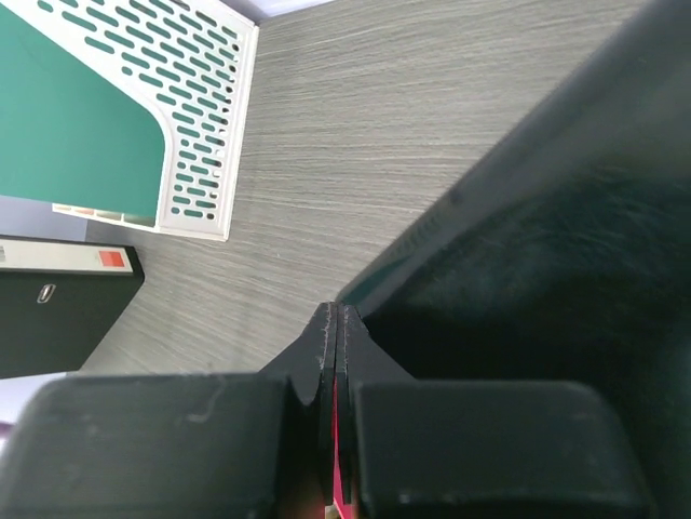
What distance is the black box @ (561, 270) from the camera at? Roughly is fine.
About 11 cm
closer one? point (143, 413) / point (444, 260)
Point (143, 413)
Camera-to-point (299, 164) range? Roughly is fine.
About 43 cm
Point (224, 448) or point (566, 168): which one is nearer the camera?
Point (224, 448)
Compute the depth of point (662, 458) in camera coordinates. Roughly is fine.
About 10 cm
